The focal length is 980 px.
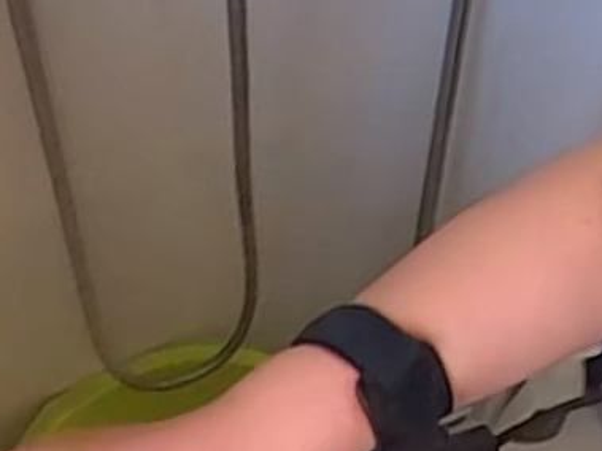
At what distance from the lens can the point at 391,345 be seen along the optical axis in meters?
0.376

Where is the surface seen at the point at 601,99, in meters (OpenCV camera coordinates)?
(0.313, -0.131, 1.007)

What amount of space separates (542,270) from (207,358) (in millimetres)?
788

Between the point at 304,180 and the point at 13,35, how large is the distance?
1.550 ft

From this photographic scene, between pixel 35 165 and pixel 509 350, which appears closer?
pixel 509 350

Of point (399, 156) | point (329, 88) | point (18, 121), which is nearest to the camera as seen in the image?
point (18, 121)

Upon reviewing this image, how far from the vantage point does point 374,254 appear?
1.251 meters

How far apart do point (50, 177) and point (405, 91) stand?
377 mm

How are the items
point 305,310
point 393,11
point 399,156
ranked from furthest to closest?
point 305,310, point 399,156, point 393,11

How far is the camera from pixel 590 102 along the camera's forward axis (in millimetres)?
1015

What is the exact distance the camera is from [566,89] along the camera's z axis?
3.293 feet

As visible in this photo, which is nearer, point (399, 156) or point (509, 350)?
point (509, 350)

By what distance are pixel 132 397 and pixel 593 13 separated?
64.0 cm

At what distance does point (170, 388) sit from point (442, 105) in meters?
0.442

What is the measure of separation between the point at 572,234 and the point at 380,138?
0.694 meters

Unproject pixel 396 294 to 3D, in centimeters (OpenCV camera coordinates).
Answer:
(3.8, 2.7, 39.0)

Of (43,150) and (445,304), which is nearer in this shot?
(445,304)

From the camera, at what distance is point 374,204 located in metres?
1.175

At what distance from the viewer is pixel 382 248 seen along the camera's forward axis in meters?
1.249

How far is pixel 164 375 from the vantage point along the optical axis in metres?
1.132

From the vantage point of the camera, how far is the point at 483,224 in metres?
0.410

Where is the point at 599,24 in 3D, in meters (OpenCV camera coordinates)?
(0.286, -0.192, 0.919)

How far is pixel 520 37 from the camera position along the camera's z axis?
0.942m
